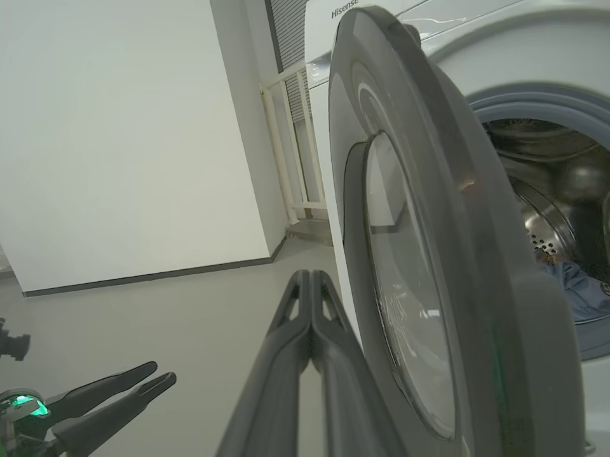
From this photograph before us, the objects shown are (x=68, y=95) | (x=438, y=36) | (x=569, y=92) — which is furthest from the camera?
(x=68, y=95)

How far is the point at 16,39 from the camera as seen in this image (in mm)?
1332

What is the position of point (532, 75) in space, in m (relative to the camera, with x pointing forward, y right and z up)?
(0.289, 0.216, 0.145)

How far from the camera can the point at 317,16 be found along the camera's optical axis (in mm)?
463

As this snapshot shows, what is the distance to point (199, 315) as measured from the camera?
4.119 feet

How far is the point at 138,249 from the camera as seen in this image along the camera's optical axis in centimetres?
163.9

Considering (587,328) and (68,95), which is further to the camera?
(68,95)

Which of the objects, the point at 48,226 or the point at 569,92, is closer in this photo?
the point at 569,92

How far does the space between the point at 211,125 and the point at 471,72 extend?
1.301 metres

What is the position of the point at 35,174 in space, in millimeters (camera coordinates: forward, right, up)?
(1548, -1396, 279)

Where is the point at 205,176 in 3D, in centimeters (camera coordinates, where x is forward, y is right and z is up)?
(151.3, -48.6, 25.1)

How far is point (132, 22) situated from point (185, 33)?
0.831ft

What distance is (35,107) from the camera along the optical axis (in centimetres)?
144.0

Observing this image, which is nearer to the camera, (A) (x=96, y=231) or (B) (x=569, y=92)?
(B) (x=569, y=92)

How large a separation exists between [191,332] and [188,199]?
68.9cm

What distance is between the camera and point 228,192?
153.0 centimetres

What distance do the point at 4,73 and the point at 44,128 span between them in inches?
11.73

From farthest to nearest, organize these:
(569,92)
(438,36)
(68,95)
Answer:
1. (68,95)
2. (438,36)
3. (569,92)

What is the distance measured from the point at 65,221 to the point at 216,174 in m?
0.887

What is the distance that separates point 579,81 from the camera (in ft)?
0.869

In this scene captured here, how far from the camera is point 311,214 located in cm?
192.9

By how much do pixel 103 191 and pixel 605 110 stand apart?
1.849 metres

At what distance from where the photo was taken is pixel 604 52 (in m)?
0.246
